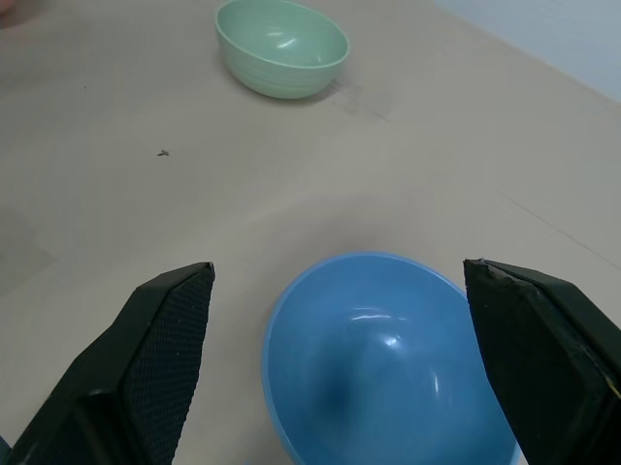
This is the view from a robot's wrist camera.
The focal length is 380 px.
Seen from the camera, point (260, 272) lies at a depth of 25.6 centimeters.
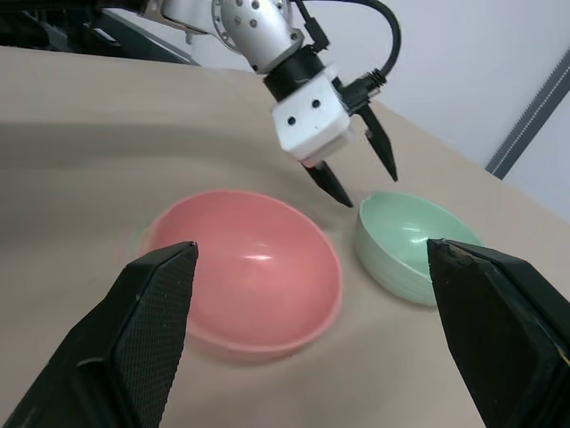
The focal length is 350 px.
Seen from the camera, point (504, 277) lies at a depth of 7.0 centimeters.
